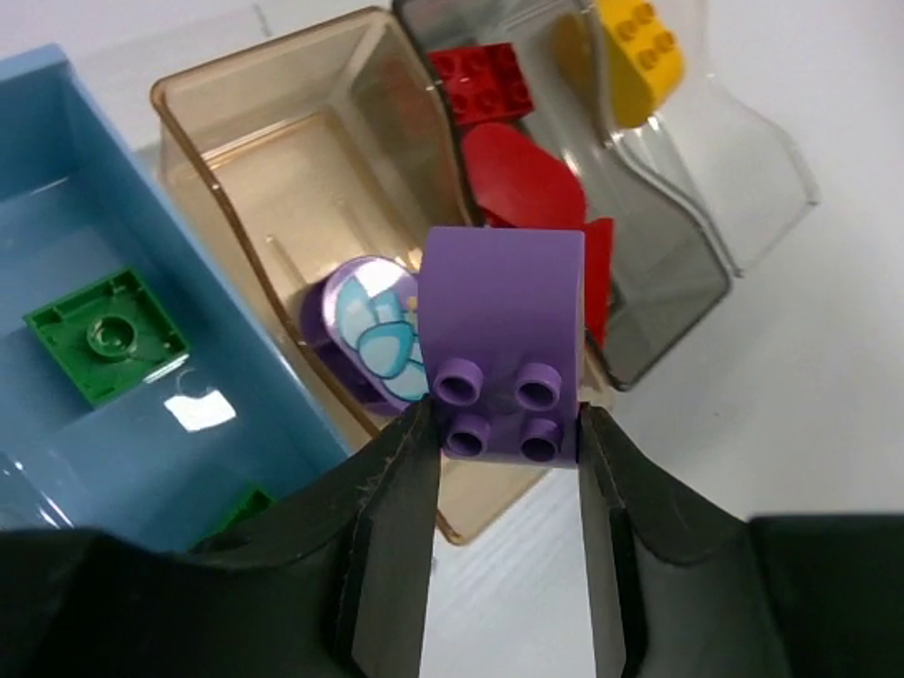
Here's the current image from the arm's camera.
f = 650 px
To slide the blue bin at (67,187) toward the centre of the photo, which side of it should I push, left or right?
Left.
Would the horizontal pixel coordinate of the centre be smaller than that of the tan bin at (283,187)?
No.
